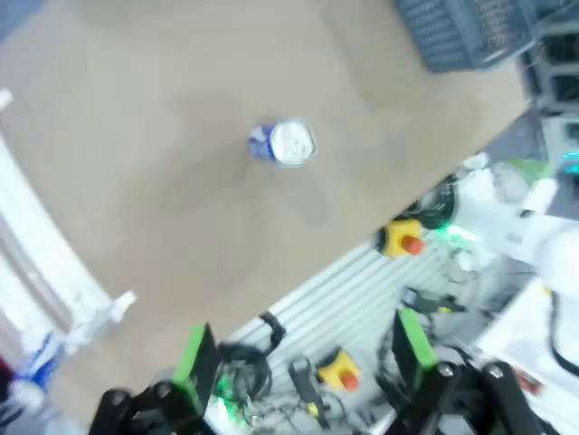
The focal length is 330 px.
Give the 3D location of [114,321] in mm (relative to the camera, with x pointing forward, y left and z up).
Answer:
(418, 266, -127)

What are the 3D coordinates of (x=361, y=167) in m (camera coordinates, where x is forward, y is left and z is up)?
(0.507, -0.104, 0.107)

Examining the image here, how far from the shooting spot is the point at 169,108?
0.40m

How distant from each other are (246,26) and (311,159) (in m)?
0.22

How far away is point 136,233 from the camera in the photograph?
1.392ft

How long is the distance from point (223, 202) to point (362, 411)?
76.8cm

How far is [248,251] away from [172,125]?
0.21 metres

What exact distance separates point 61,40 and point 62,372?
1.721 ft

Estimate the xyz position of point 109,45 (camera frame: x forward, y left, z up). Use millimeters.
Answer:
(341, 254, 255)

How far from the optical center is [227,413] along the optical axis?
25.05 inches

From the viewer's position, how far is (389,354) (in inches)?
32.41

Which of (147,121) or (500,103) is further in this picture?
(500,103)

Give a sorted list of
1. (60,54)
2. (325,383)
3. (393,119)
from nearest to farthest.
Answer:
(60,54) < (393,119) < (325,383)

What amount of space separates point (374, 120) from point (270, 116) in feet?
0.55

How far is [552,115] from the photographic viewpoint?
1836 millimetres

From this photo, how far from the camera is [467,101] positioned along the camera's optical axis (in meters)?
0.54

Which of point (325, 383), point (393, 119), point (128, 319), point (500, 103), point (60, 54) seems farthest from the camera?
point (325, 383)

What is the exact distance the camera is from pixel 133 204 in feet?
1.36

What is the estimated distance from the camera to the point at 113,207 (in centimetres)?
40.4

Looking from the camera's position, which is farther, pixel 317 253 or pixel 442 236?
pixel 442 236

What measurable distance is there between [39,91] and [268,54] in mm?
335

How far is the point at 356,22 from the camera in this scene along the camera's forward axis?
1.428ft

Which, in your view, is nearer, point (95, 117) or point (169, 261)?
point (95, 117)
